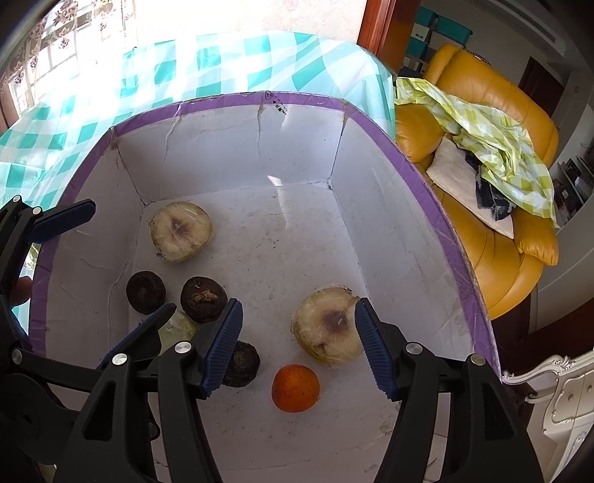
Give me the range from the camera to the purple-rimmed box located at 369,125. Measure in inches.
6.8 inches
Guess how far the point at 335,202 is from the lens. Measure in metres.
0.268 metres
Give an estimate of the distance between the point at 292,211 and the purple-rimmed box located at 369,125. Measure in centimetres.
12.5 centimetres
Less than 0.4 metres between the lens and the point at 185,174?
yes
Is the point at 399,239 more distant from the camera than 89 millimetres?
yes
